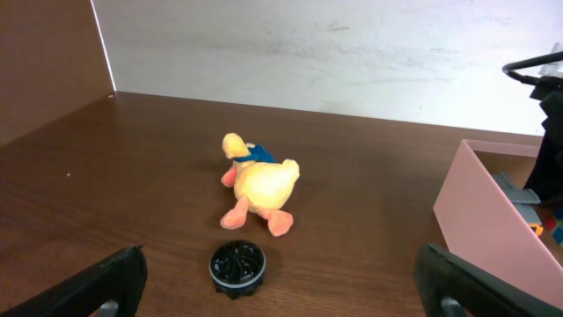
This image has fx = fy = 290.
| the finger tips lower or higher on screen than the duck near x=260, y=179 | lower |
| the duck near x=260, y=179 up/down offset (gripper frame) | down: 3.5 inches |
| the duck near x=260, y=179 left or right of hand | left |
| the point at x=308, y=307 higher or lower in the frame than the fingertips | lower |
